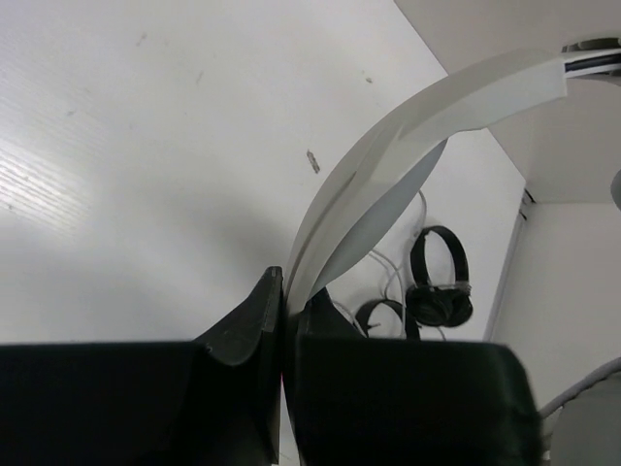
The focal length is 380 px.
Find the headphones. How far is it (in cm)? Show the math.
Location: (432, 305)
Edge pixels: (438, 225), (438, 326)
Size in the image = 326 − 225 = 101 px
True size ≈ 17.1 cm
Depth = focal length × true size / size in the image = 380 × 17.1 / 101 = 64.3 cm
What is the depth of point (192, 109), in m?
0.409
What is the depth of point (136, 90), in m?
0.375
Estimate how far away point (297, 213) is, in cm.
49.8
